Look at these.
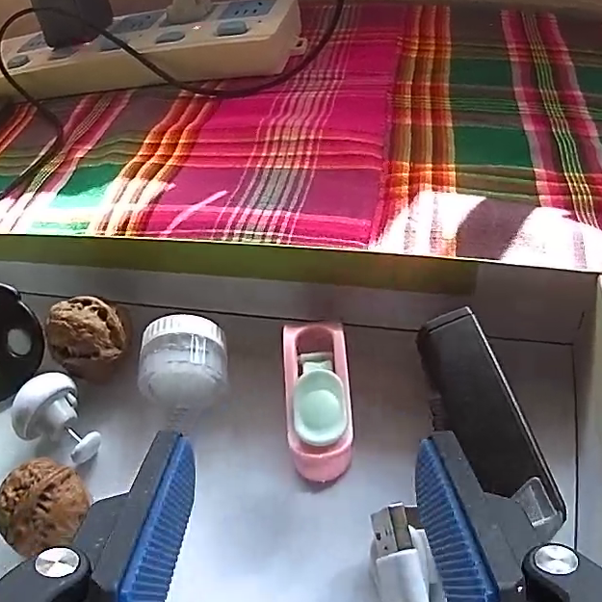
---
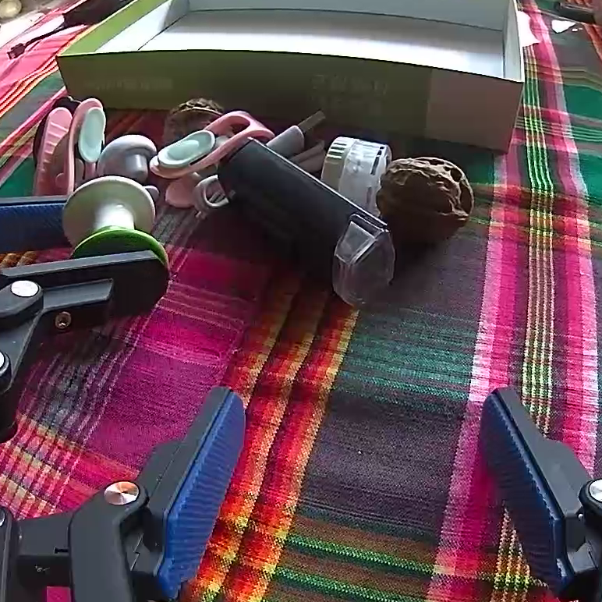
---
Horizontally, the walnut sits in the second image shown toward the right.
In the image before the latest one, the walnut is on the left.
